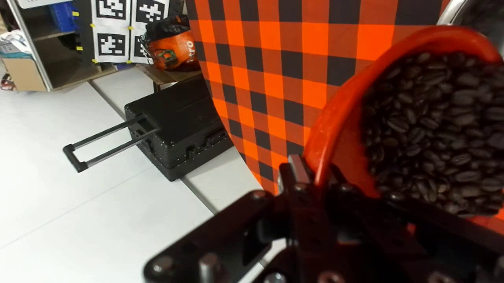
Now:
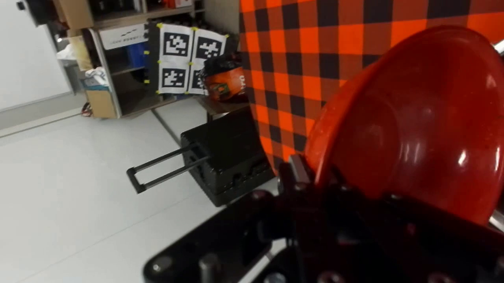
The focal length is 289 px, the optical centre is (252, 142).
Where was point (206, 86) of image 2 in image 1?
[150, 53]
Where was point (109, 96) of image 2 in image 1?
[33, 65]
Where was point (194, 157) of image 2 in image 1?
[141, 130]
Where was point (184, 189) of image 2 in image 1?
[132, 164]
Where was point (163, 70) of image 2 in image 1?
[99, 35]
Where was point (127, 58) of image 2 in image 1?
[52, 20]
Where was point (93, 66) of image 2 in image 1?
[8, 28]
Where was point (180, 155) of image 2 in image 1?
[125, 129]
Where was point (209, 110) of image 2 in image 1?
[155, 80]
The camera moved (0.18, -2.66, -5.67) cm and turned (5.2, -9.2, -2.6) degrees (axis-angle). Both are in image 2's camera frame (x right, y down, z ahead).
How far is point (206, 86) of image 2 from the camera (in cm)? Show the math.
Same point in image 1: (150, 53)
Lens distortion: small
With the camera's turn undone = (150, 53) rotated by (-5.2, 9.2, 2.6) degrees = (205, 81)
Parallax in y = 81 - 86 = -5 px, too small to triangulate
Estimated depth: about 190.2 cm
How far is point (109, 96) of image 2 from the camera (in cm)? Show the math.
Same point in image 1: (33, 65)
Lens distortion: small
With the camera's turn undone = (33, 65) rotated by (-5.2, 9.2, 2.6) degrees = (105, 91)
Parallax in y = 91 - 96 = -5 px, too small to triangulate
Estimated depth: about 214.9 cm
